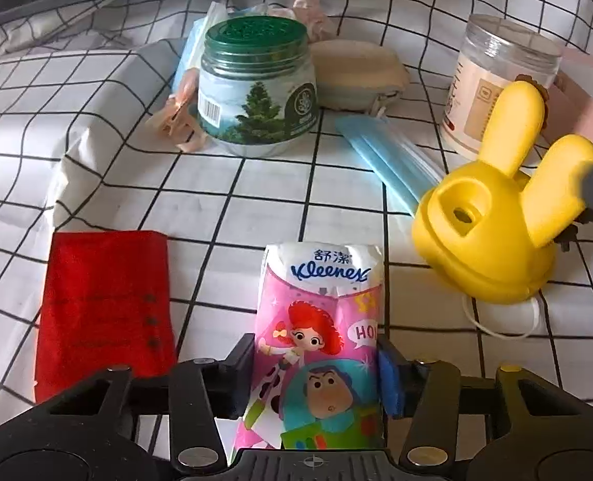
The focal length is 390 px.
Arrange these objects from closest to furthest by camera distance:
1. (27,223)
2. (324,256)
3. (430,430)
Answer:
(430,430)
(324,256)
(27,223)

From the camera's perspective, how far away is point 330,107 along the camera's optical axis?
307 millimetres

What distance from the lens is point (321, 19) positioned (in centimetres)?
33.7

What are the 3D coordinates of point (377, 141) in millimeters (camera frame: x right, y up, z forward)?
(57, 71, 267)

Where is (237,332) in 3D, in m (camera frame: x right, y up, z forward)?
(-0.027, -0.042, 0.176)

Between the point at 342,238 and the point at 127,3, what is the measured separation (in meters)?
0.423

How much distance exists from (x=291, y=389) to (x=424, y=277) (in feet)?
0.367

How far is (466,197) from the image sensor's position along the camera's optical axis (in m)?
0.192

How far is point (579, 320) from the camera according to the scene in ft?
0.596

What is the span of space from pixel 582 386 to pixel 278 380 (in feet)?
0.541

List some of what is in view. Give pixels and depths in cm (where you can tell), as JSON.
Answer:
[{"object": "clear plastic jar", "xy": [498, 83]}, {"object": "pink Kleenex tissue pack", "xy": [319, 338], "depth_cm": 12.6}, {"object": "red cloth pouch", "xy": [105, 310], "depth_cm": 17.1}, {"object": "green-lidded jar", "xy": [254, 83], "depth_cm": 21.9}, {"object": "blue face mask", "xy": [389, 151], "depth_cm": 25.8}, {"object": "round beige case", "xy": [357, 68], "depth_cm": 29.4}]

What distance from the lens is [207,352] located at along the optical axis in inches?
6.61

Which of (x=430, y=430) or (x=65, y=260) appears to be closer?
(x=430, y=430)

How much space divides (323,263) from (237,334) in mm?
65

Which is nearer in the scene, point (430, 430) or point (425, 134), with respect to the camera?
point (430, 430)

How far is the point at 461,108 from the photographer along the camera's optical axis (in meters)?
0.255

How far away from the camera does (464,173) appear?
0.635ft

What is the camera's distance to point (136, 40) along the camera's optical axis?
1.284ft
